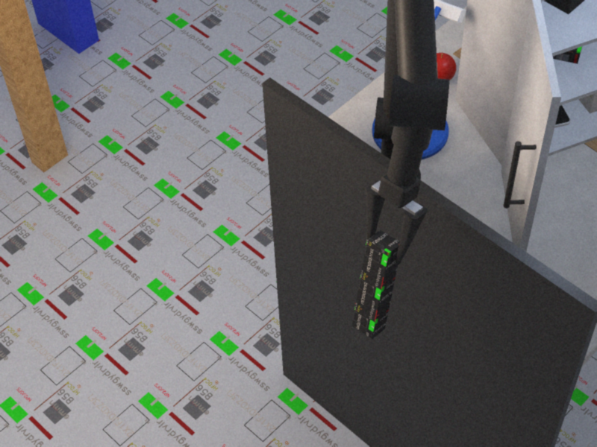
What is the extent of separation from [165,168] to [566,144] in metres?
1.449

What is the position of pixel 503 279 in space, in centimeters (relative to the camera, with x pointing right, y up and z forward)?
(34.2, -9.3, 191.5)

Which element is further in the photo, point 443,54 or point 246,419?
point 246,419

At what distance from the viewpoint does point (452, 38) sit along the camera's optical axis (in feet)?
8.080

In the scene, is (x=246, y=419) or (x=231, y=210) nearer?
(x=246, y=419)

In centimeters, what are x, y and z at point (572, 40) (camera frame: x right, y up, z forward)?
(48.3, 32.3, 202.4)

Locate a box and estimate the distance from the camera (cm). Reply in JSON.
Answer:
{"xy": [375, 284], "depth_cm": 189.7}

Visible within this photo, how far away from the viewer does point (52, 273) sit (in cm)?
316.3

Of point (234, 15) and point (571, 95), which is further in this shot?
point (234, 15)

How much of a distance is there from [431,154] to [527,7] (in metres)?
0.419

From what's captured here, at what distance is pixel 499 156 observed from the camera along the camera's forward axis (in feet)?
7.336

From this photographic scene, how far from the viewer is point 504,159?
2.193m

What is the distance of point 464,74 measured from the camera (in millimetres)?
2263

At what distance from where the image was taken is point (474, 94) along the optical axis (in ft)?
7.386

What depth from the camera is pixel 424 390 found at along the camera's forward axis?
2399 millimetres

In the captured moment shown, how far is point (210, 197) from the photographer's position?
3309 mm

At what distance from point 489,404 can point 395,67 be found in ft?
2.364

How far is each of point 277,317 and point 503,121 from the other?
42.85 inches
